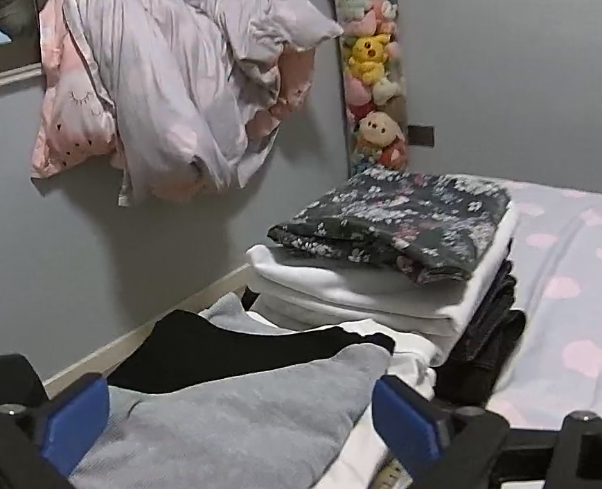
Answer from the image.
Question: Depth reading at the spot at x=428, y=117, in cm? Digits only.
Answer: 216

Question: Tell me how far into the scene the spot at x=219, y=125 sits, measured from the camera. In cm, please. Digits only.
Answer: 137

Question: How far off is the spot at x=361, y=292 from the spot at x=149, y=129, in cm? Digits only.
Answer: 77

